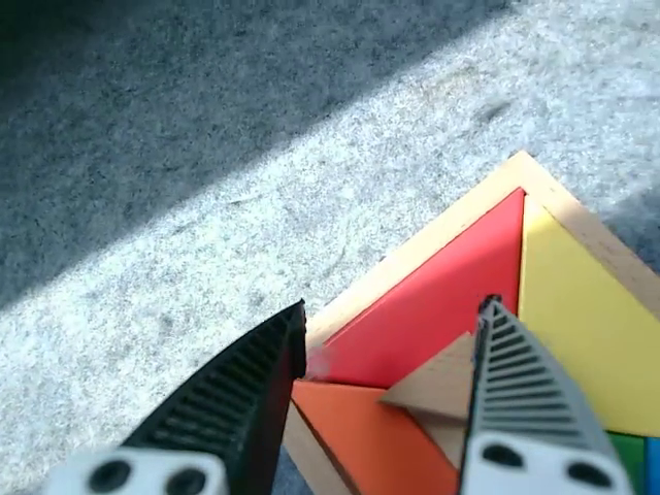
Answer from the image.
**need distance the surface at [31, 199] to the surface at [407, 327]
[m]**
0.18 metres

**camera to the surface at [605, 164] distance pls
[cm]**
15 centimetres

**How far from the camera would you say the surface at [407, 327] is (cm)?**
15 centimetres

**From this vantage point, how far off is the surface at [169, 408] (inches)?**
3 inches

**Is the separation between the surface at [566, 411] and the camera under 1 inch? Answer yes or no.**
no

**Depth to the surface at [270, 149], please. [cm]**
19 centimetres

